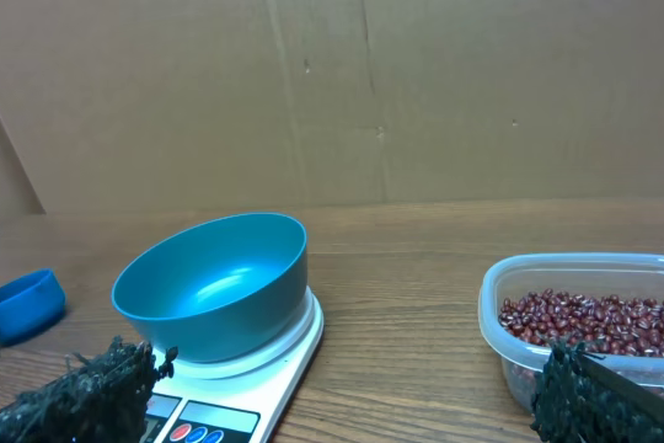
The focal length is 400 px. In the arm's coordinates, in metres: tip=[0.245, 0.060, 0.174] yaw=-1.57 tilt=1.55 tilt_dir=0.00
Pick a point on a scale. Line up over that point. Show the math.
Scale: at (220, 404)
Spot straight below the gripper: below the picture
Error right in the picture: about -0.128 m
Error up in the picture: about 0.142 m
Picture right, in the arm's axes = (cos(yaw), sin(yaw)) = (cos(-1.57), sin(-1.57)) = (0.001, -1.000)
Picture up, in the arm's axes = (-sin(yaw), cos(yaw)) = (1.000, 0.001)
Move = error right * picture right + error up * picture up = -0.128 * (0.001, -1.000) + 0.142 * (1.000, 0.001) = (0.142, 0.128) m
New position = tip + move = (0.245, 0.060) + (0.142, 0.128) = (0.387, 0.188) m
Distance to move = sqrt(0.142^2 + 0.128^2) = 0.191 m
Lined up before the move (within 0.02 m)? 0.191 >= 0.02, so no
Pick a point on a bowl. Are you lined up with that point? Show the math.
Bowl: at (209, 291)
Spot straight below the gripper: below the picture
Error right in the picture: about -0.172 m
Error up in the picture: about 0.267 m
Picture right, in the arm's axes = (cos(yaw), sin(yaw)) = (cos(-1.57), sin(-1.57)) = (0.001, -1.000)
Picture up, in the arm's axes = (-sin(yaw), cos(yaw)) = (1.000, 0.001)
Move = error right * picture right + error up * picture up = -0.172 * (0.001, -1.000) + 0.267 * (1.000, 0.001) = (0.267, 0.172) m
New position = tip + move = (0.245, 0.060) + (0.267, 0.172) = (0.512, 0.232) m
Distance to move = sqrt(0.267^2 + 0.172^2) = 0.318 m
Lined up (within 0.02 m)? 0.318 >= 0.02, so no
